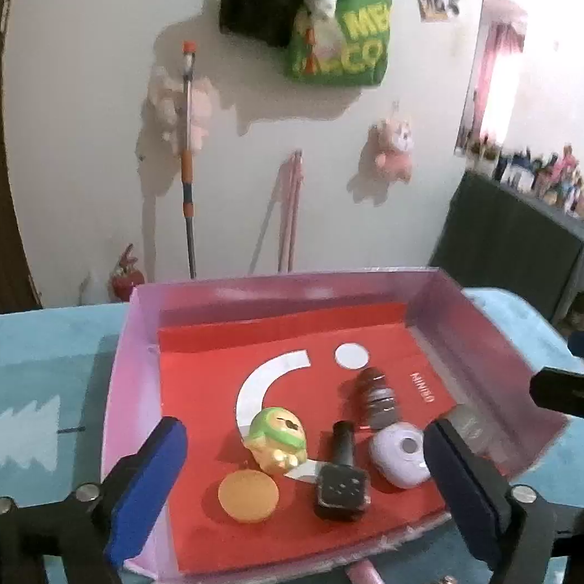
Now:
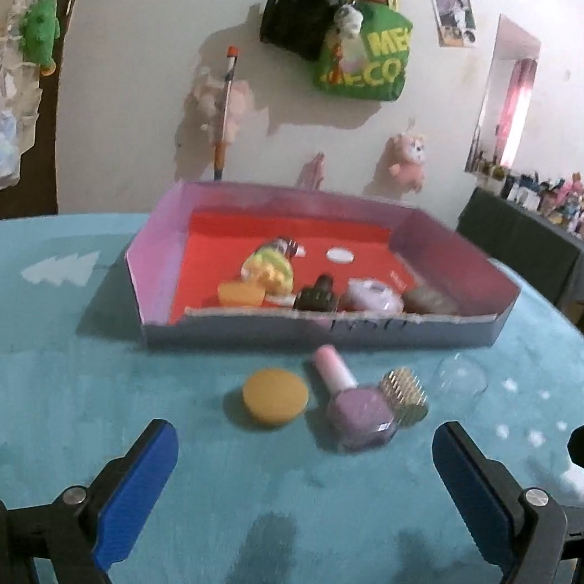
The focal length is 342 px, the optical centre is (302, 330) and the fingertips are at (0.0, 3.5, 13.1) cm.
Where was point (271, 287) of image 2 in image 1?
[282, 471]
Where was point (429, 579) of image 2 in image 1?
out of view
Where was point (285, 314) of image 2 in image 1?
[314, 568]
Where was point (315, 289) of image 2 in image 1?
[337, 468]
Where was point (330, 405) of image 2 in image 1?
out of view
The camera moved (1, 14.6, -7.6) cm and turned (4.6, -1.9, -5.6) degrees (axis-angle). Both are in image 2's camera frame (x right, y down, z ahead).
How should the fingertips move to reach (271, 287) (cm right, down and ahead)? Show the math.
Same point in image 1: (282, 471)
Lens distortion: small
Corrected for the turn = (282, 471) rotated by (-4.6, 1.9, 5.6) degrees = (277, 502)
Shift in y = 502 - 287 = 215 px
Pixels from centre = 502 - 330 = 172 px
Depth = (focal length × move down - pixels from centre × move ahead) / shift = (342 × 14.6 - 172 × (-7.6)) / 215 = (4993.2 - (-1307.2)) / 215 = 6300.4 / 215 = 29.3 cm
Right of the camera = (x - centre x) × depth / focal length = (271 - 302) × 29.3 / 342 = -2.7 cm
Down from the camera = (y - centre y) × depth / focal length = (287 - 330) × 29.3 / 342 = -3.7 cm
Offset = (right, down, depth) - fingertips = (-2.7, -3.7, 29.3) - (0.0, 3.5, 13.1) = (-2.7, -7.2, 16.2) cm
Between the fingers? no
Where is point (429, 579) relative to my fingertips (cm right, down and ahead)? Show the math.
Same point in image 1: out of view, so can't triangulate
Depth by eye ≈ 12.4 cm
Right of the camera ≈ 6.1 cm
Down from the camera ≈ 12.0 cm
Offset = (right, down, depth) - fingertips = (6.1, 12.0, 12.4) - (0.0, 3.5, 13.1) = (6.1, 8.5, -0.7) cm
Between the fingers? no
